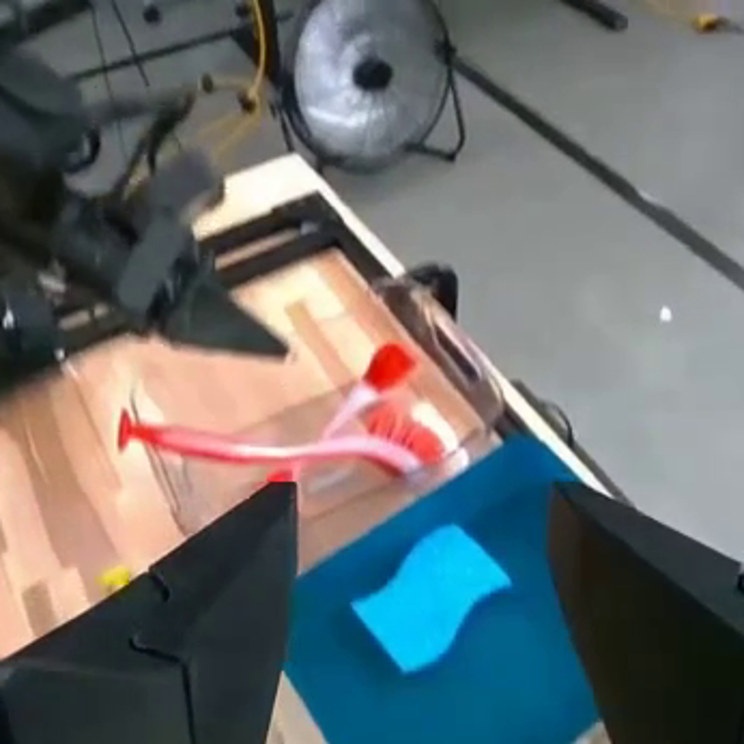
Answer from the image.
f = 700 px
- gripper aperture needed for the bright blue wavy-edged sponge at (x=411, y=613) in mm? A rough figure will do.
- ~59 mm
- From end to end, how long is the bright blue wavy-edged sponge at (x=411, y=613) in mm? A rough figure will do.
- ~100 mm
